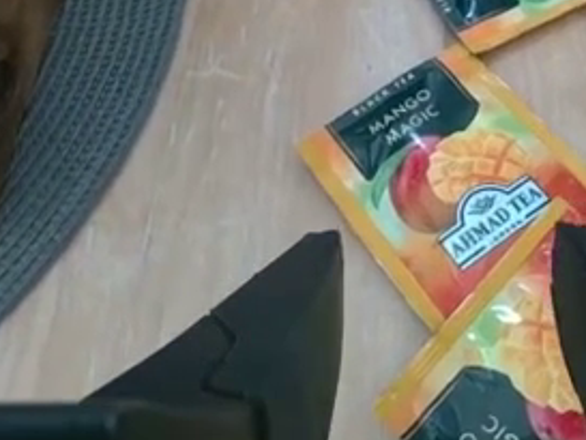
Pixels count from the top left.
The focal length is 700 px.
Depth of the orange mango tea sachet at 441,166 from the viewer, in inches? 8.2 inches
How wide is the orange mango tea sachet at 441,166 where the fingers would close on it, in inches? 2.5 inches
